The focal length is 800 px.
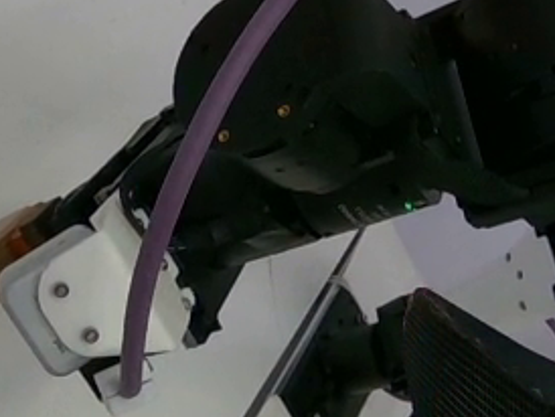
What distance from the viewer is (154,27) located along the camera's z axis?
2.479ft

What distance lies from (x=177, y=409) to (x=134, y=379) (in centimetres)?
36.2

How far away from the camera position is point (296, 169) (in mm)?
264

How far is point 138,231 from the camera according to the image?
1.015 feet

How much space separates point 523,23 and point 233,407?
0.465m

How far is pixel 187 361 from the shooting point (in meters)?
0.637

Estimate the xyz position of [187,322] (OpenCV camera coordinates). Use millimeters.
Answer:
(-37, 47, 324)

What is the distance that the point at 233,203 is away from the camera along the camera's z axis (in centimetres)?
32.6

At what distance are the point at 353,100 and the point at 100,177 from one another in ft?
0.448

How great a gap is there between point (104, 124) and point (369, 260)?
1.403 feet

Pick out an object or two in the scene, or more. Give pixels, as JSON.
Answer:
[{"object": "cable", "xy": [205, 124]}]

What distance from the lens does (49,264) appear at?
27.3 centimetres

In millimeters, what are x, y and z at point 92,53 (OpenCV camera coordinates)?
(-158, -132, 662)

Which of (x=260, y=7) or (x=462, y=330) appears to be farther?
(x=260, y=7)

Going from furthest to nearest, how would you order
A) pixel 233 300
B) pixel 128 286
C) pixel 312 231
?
pixel 233 300, pixel 312 231, pixel 128 286

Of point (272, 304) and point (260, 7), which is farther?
point (272, 304)

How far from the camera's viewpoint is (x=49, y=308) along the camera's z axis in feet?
0.889

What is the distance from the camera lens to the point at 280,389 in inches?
28.45
